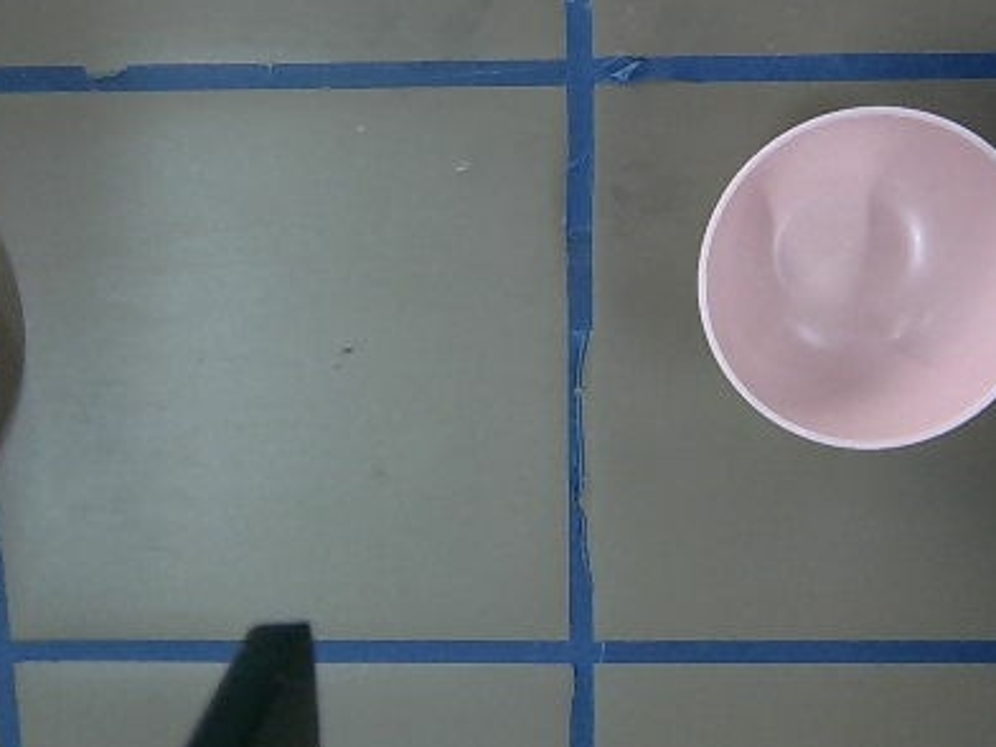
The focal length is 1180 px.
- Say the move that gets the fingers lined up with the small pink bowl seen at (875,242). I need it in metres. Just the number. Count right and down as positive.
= (0.098, -0.019)
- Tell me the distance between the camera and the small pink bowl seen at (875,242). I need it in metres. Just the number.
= 0.448
